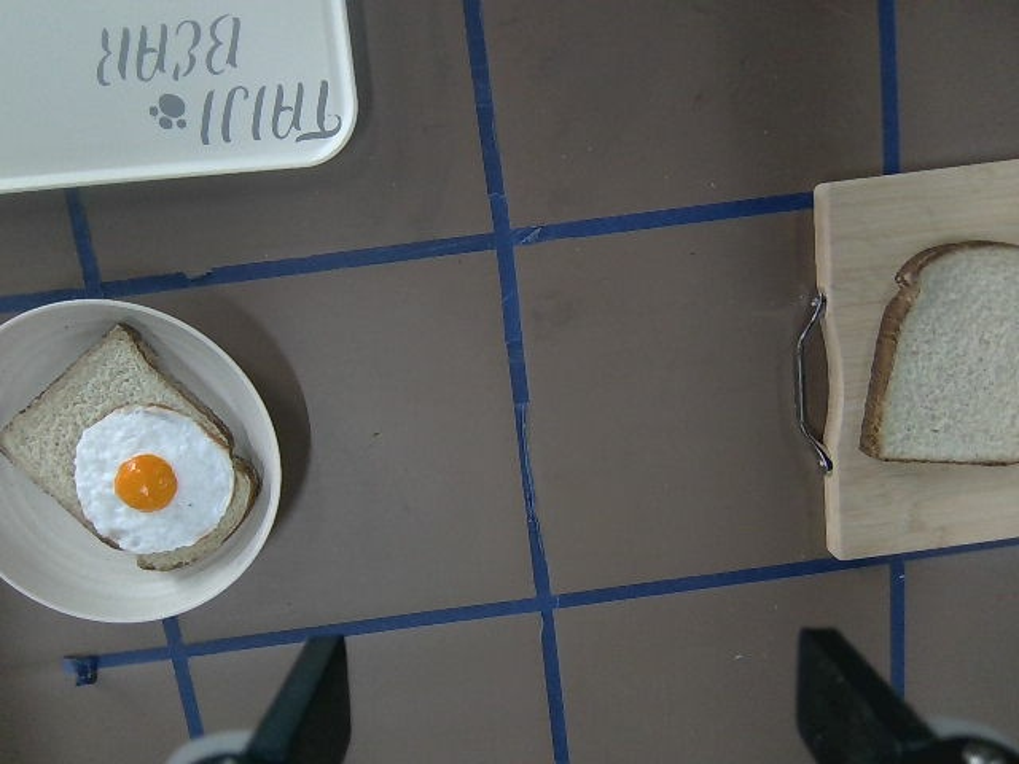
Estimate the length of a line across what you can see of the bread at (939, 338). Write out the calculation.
True span ≈ 12.9 cm
Edge pixels: (939, 247), (939, 460)
Span in the image = 460 − 247 = 213 px
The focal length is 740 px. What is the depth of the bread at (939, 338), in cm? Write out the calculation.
Distance from the camera = focal length × true span / span in the image = 740 × 12.9 / 213 = 44.8 cm
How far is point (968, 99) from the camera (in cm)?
43.8
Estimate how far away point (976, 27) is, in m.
0.43
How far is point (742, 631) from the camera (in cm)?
49.8
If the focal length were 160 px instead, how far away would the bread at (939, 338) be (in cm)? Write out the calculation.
Distance from the camera = focal length × true span / span in the image = 160 × 12.9 / 213 = 9.7 cm
